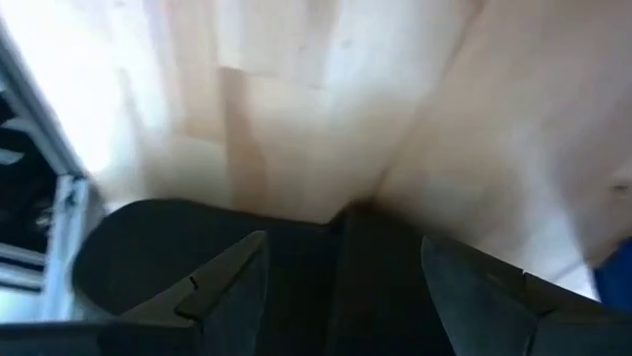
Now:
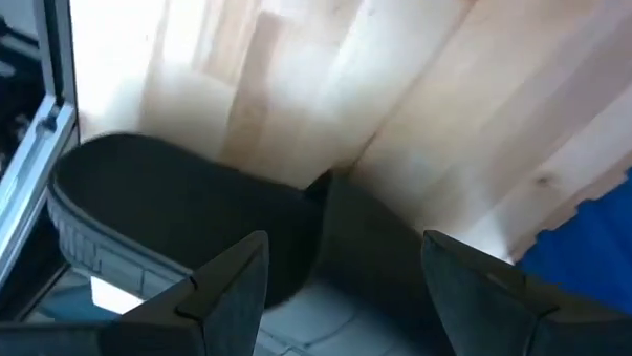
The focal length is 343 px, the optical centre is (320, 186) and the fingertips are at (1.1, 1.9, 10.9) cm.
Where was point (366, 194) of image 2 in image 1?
[394, 221]
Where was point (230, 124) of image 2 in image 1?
[231, 176]
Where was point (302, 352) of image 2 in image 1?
out of view
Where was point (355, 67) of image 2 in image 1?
[345, 104]
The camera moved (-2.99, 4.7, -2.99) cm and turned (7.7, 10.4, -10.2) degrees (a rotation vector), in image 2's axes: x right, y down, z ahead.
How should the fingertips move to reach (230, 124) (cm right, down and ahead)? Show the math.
Same point in image 1: (231, 176)
Lens distortion: small
Without the rotation = (231, 176) rotated by (-7.7, -10.4, 10.2) degrees = (160, 200)
Shift in y = 200 - 124 = 76 px
Pixels from centre = 200 - 186 = 14 px
Depth = (focal length * move down - pixels from centre * move ahead) / shift = (343 * 4.7 - 14 * (-2.99)) / 76 = (1612.1 - (-41.86)) / 76 = 1653.96 / 76 = 21.8 cm
Right of the camera = (x - centre x) * depth / focal length = (230 - 320) * 21.8 / 343 = -5.7 cm
Down from the camera = (y - centre y) * depth / focal length = (124 - 186) * 21.8 / 343 = -3.9 cm
From the fingertips = (right, down, depth) - fingertips = (-5.7, -3.9, 21.8) - (1.1, 1.9, 10.9) = (-6.8, -5.8, 10.9) cm
Between the fingers? no
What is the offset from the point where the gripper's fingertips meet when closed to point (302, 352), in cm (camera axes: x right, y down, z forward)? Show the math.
Same point in image 1: out of view, so can't triangulate
Estimated depth ~ 16.4 cm
Right of the camera = (x - centre x) * depth / focal length = (302 - 320) * 16.4 / 343 = -0.9 cm
Down from the camera = (y - centre y) * depth / focal length = (352 - 186) * 16.4 / 343 = 7.9 cm
From the fingertips = (right, down, depth) - fingertips = (-0.9, 7.9, 16.4) - (1.1, 1.9, 10.9) = (-2.0, 6.0, 5.5) cm
Between the fingers? no
